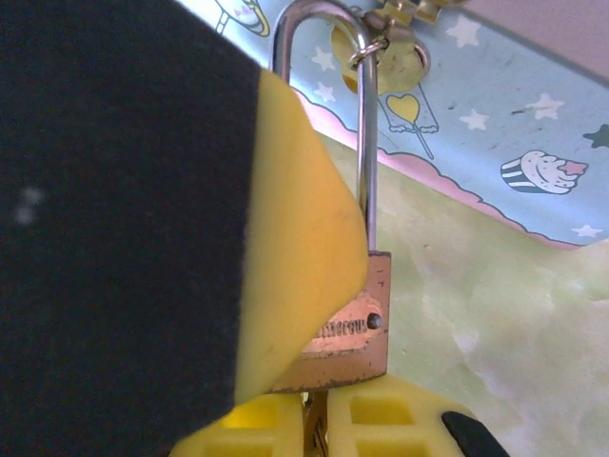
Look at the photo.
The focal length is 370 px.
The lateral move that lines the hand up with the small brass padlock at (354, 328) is 7 millimeters to the right.
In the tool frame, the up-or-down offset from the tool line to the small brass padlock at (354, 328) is 27 millimeters up.
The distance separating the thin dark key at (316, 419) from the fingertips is 20 millimeters.
